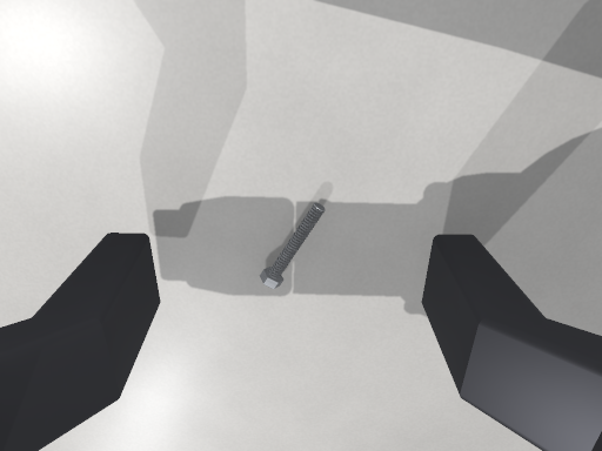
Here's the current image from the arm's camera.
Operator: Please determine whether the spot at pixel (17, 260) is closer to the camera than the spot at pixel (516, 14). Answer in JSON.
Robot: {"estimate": false}
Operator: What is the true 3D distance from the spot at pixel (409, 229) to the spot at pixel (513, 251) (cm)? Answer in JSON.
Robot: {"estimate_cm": 2.5}
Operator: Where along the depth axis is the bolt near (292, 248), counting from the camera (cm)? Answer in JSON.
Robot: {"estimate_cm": 9.7}
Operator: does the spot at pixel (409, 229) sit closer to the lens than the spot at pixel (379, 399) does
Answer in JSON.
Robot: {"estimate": true}
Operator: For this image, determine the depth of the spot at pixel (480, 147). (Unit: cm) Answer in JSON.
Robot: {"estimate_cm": 9.0}
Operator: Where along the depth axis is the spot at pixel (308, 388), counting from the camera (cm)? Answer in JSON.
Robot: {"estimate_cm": 12.1}
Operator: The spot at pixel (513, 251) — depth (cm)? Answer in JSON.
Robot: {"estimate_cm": 10.0}
